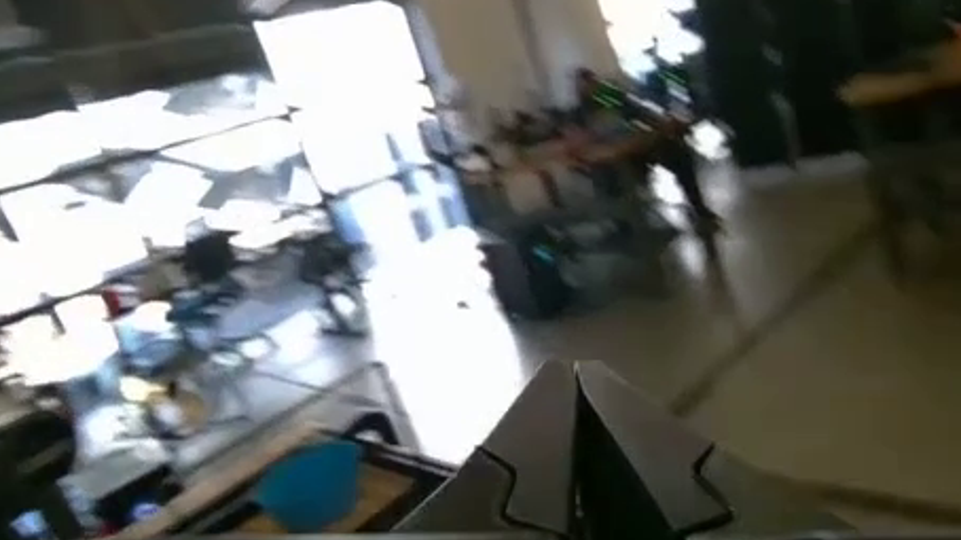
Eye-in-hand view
Width-wise, the small blue bowl comes in at 10.2cm.
The distance from the camera to the small blue bowl is 73.7cm.
